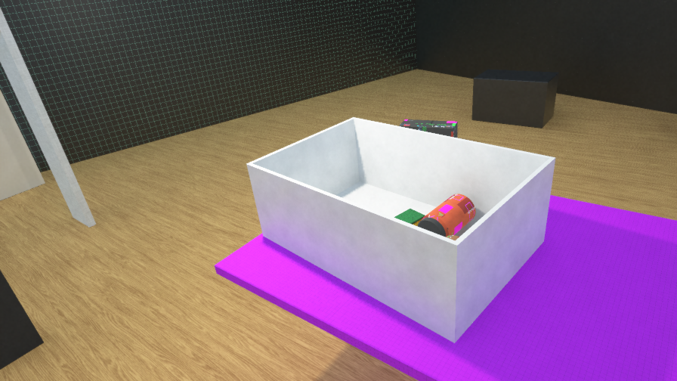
What's the depth to the surface at (x=499, y=188)?
A) 1611mm B) 2507mm C) 1035mm D) 3902mm
Answer: C
Depth reading at the surface at (x=304, y=226)?
A) 994mm B) 1742mm
Answer: A
Which one is closer up, the surface at (x=457, y=331) or the jar seen at (x=449, y=216)?
A) the jar seen at (x=449, y=216) B) the surface at (x=457, y=331)
Answer: B
Depth check: is the surface at (x=423, y=189) in front of the surface at (x=1, y=41) from the camera's point of view?
A) Yes B) No
Answer: A
Measure the straight-line distance from the surface at (x=499, y=188) to the jar seen at (x=449, y=216).
A) 309mm B) 658mm C) 145mm
Answer: C
What's the depth to the surface at (x=669, y=362)?
A) 699mm B) 1512mm
Answer: A
